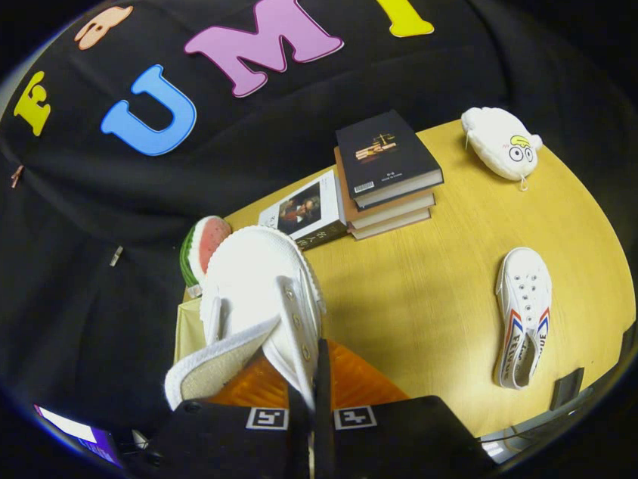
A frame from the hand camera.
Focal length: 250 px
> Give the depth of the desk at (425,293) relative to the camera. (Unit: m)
0.391 metres
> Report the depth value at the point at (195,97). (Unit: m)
0.554 metres
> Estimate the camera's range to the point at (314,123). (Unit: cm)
69.2 centimetres
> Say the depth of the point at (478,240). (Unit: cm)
38.6 centimetres
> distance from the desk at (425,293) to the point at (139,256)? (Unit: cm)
125.2 centimetres
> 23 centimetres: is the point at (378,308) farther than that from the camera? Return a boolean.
true
